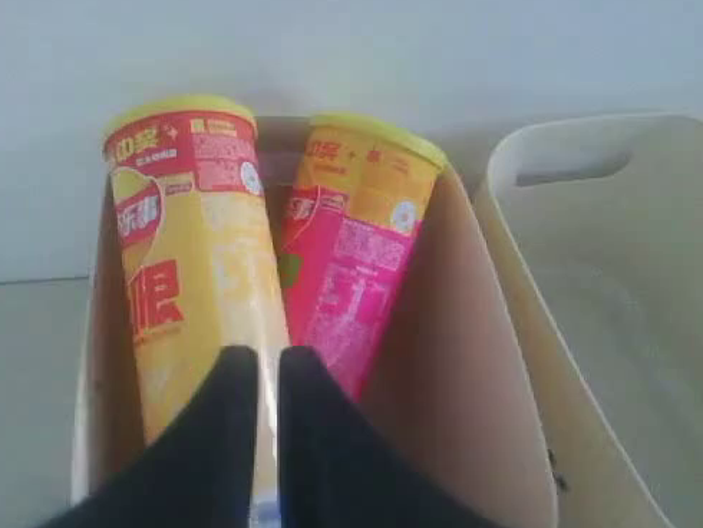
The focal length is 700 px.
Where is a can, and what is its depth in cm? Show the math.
Pixel: (362, 190)
Edge pixels: (285, 228), (404, 273)
Apparent size = sqrt((404 - 285)^2 + (273 - 228)^2) = 127 px
True size ≈ 5.8 cm
Distance from the camera = focal length * true size / apparent size = 700 * 5.8 / 127 = 32.0 cm
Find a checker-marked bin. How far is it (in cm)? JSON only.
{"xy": [611, 214], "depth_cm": 44.2}
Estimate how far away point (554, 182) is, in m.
0.408
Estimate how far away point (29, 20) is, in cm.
28.0
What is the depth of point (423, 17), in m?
0.307
